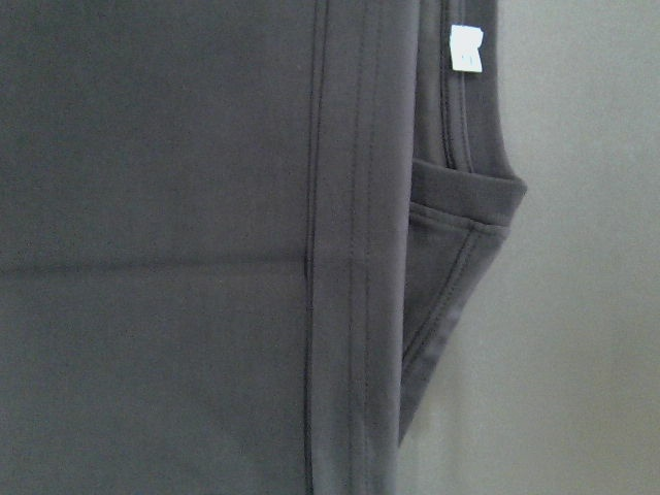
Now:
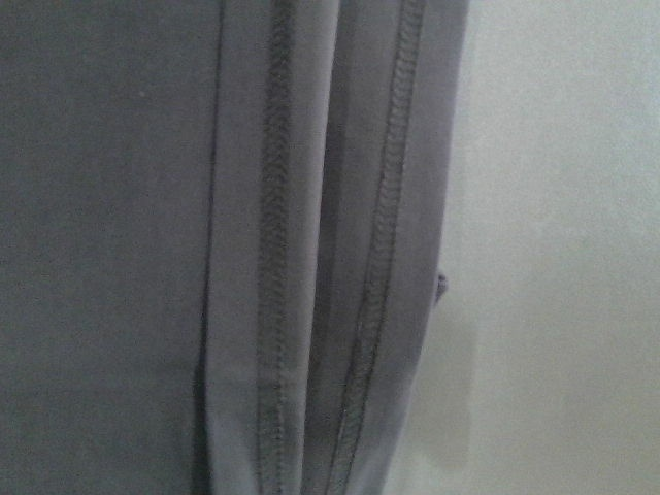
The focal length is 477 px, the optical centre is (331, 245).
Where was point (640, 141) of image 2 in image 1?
out of view
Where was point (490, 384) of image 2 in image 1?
[566, 276]
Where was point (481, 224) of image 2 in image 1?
[542, 146]
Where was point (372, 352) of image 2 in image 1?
[465, 243]
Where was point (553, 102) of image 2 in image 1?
[589, 50]
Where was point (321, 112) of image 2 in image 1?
[411, 69]
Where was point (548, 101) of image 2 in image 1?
[584, 50]
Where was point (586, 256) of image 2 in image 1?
[636, 168]
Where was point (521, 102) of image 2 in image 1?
[562, 52]
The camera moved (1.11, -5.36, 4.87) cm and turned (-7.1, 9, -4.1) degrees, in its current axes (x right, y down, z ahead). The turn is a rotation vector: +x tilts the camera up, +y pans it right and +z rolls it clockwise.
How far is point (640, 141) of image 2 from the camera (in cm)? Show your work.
In image 1: out of view, so can't triangulate
Estimated depth ≈ 16.3 cm
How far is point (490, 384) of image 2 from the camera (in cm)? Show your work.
In image 1: (566, 276)
Lens distortion: small
With the camera's turn undone = (566, 276) rotated by (7.1, -9, 4.1) degrees = (478, 230)
Disparity in y = 230 - 384 = -154 px
Pixels from centre = 230 - 245 = -15 px
Depth = (focal length × move down - pixels from centre × move ahead) / disparity = (477 × (-5.36) - (-15) × 4.87) / (-154) = (-2556.72 - (-73.05)) / (-154) = -2483.67 / (-154) = 16.1 cm
